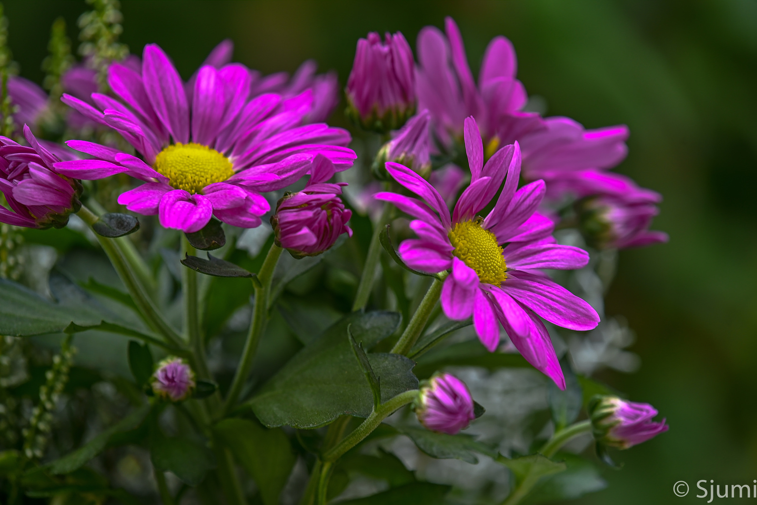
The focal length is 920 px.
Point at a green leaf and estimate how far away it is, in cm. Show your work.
Pixel: (334, 375)
Edges: (257, 416), (398, 324)
Apparent size = √((398 − 257)² + (416 − 324)²) = 168 px
Physical size ≈ 2.9 cm
Depth = focal length × physical size / apparent size = 920 × 2.9 / 168 = 15.9 cm
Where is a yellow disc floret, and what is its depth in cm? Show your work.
Pixel: (193, 166)
Edges: (155, 162), (233, 170)
Apparent size = √((233 − 155)² + (170 − 162)²) = 78 px
Physical size ≈ 1.4 cm
Depth = focal length × physical size / apparent size = 920 × 1.4 / 78 = 16.5 cm
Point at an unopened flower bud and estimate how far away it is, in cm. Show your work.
Pixel: (312, 214)
Edges: (293, 256), (333, 163)
Apparent size = √((333 − 293)² + (256 − 163)²) = 101 px
Physical size ≈ 1.6 cm
Depth = focal length × physical size / apparent size = 920 × 1.6 / 101 = 14.6 cm
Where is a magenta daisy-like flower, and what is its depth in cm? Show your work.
Pixel: (203, 142)
Edges: (67, 142), (355, 156)
Apparent size = √((355 − 67)² + (156 − 142)²) = 288 px
Physical size ≈ 5.2 cm
Depth = focal length × physical size / apparent size = 920 × 5.2 / 288 = 16.6 cm
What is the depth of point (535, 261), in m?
0.163
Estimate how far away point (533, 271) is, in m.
0.163
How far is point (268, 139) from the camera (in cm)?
16.8
